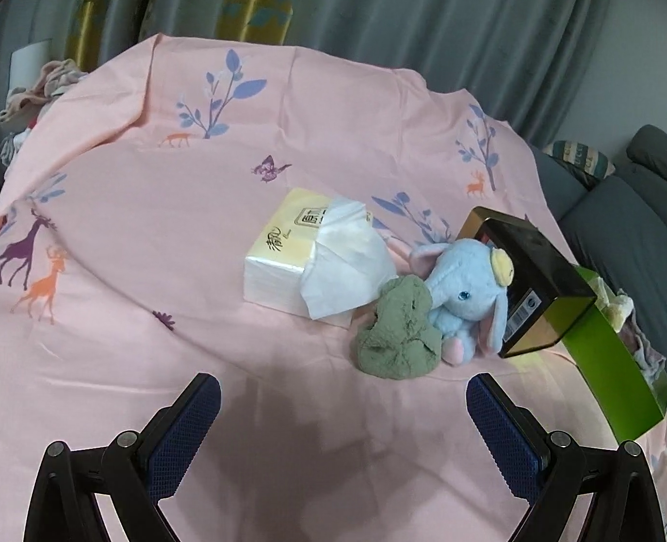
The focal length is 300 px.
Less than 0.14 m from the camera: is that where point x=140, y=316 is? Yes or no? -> no
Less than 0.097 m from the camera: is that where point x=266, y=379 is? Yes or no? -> no
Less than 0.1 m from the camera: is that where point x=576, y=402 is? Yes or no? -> no
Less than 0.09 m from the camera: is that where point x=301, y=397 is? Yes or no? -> no
